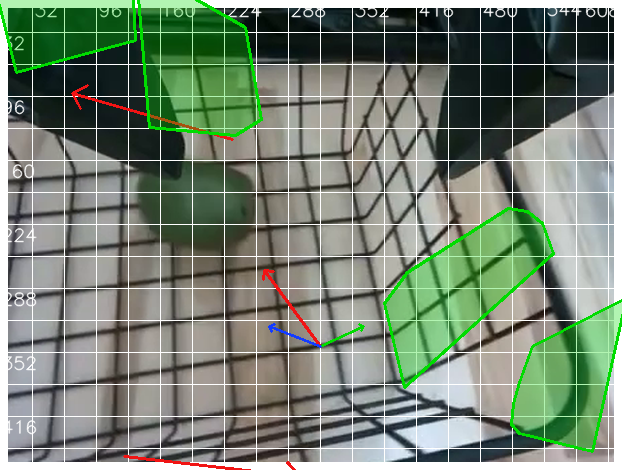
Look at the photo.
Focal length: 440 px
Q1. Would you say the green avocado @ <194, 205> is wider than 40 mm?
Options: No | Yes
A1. Yes

